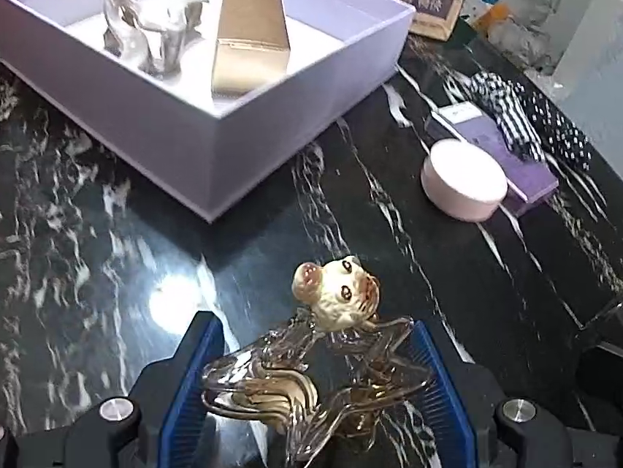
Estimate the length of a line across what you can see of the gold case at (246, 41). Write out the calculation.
True size: about 4.3 cm
Edges: (216, 38), (289, 47)
Apparent size = sqrt((289 - 216)^2 + (47 - 38)^2) = 74 px
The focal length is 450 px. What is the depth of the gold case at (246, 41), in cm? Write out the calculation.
Distance = focal length * true size / apparent size = 450 * 4.3 / 74 = 26.1 cm
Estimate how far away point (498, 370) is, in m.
0.185
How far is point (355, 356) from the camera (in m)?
0.106
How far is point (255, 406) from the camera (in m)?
0.093
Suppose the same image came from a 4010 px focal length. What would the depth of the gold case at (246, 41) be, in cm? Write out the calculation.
Distance = focal length * true size / apparent size = 4010 * 4.3 / 74 = 233.0 cm
